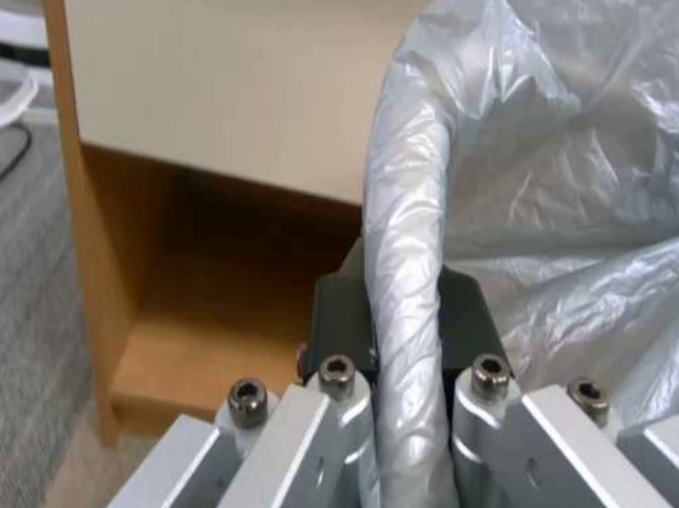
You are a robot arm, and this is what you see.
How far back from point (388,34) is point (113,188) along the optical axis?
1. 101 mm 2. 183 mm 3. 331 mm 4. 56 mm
1.
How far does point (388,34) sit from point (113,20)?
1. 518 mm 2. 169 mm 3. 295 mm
2.
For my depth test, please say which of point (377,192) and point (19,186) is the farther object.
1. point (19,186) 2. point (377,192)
1.
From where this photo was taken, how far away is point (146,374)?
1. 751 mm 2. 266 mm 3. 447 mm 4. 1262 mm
3.
